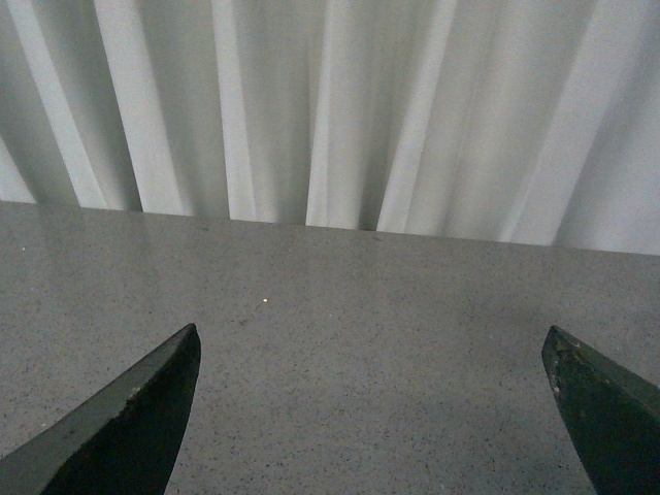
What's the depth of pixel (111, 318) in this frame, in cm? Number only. 48.6
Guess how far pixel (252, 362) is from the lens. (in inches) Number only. 17.2
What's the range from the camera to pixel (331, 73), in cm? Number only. 53.1
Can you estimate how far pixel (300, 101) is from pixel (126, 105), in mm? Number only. 254
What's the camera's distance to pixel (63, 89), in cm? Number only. 58.2
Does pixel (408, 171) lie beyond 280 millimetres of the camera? yes
